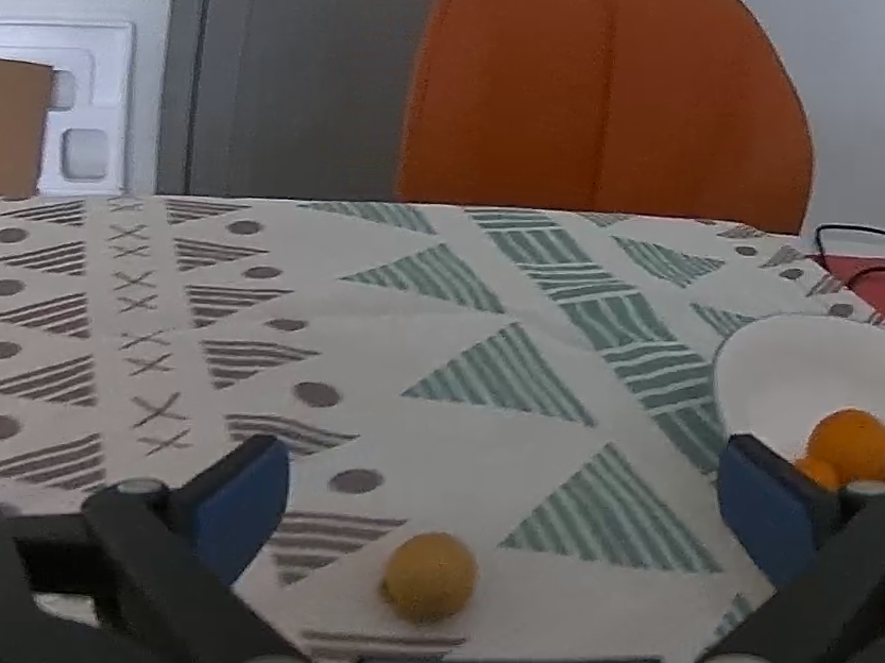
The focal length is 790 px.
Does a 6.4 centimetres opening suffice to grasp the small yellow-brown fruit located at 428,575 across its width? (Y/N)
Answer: Y
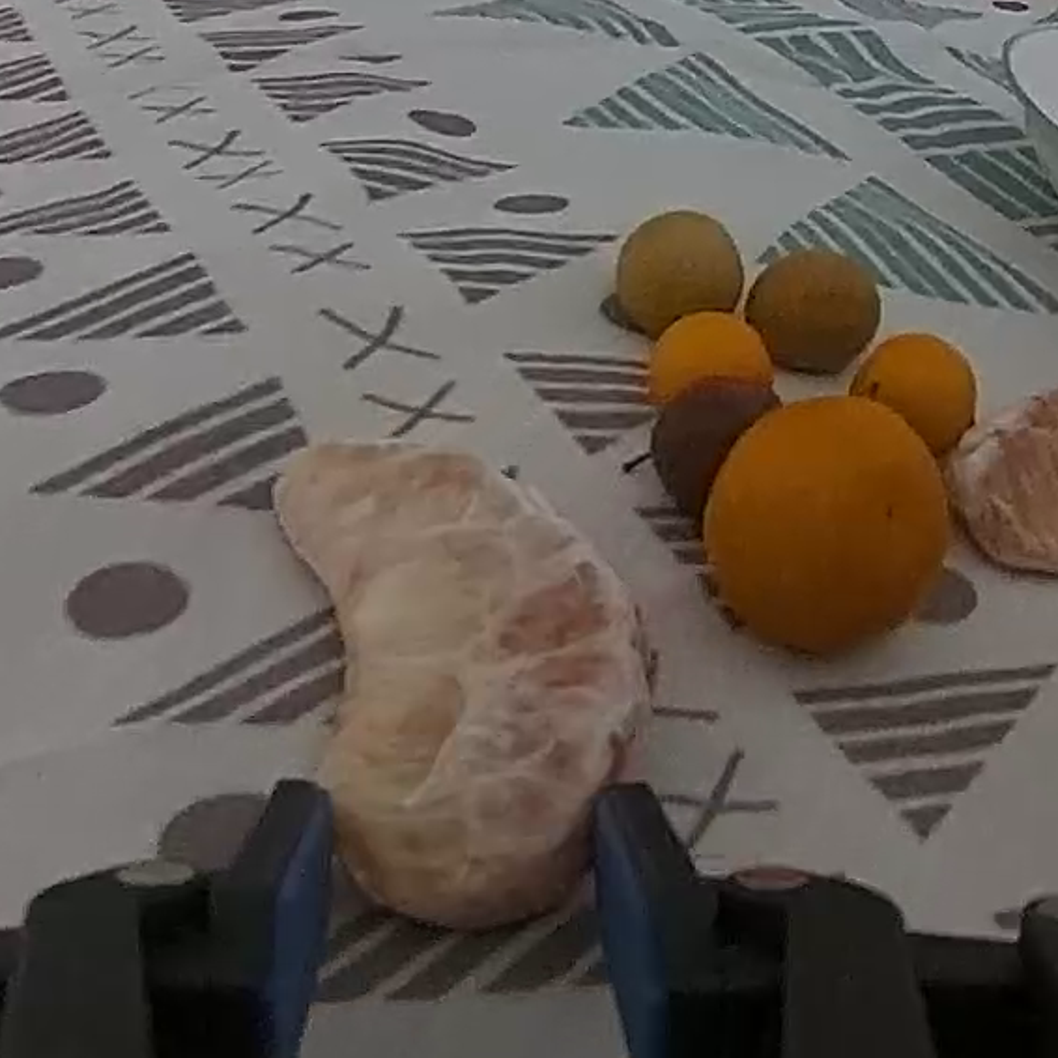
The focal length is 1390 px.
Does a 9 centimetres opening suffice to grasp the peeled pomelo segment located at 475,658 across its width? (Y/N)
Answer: Y
